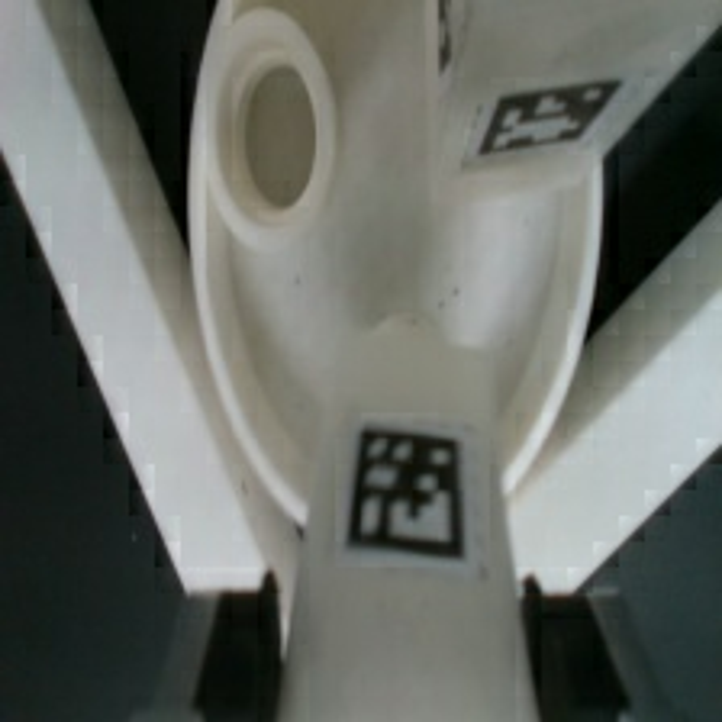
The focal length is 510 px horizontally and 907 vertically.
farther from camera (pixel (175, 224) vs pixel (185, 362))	Pixel (175, 224).
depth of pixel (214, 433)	13 centimeters.
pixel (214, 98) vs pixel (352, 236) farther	Pixel (352, 236).
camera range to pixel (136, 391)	13 centimeters.
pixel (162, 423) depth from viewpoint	13 centimeters.
